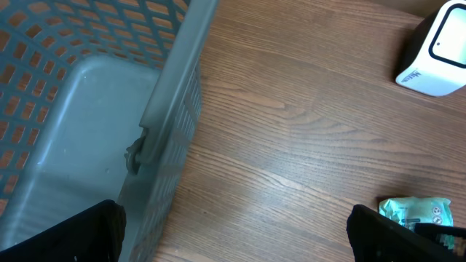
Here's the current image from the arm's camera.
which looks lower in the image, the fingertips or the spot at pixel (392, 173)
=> the fingertips
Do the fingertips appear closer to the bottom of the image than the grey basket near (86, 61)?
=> yes
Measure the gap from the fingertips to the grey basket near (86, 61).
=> 17 inches
